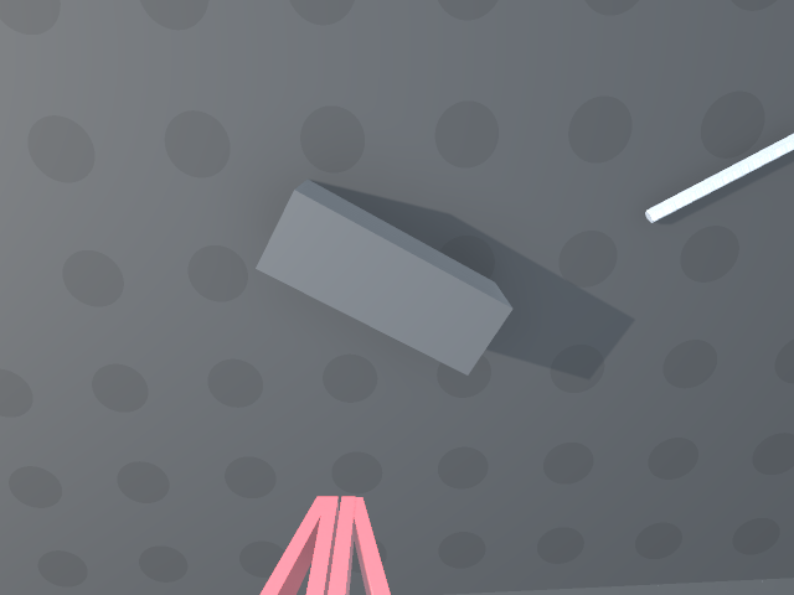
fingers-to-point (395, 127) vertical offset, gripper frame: 6.0 cm up
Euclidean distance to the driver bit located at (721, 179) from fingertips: 22.1 cm
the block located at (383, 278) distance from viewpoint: 20.6 cm
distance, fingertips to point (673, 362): 22.4 cm
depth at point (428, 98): 21.7 cm
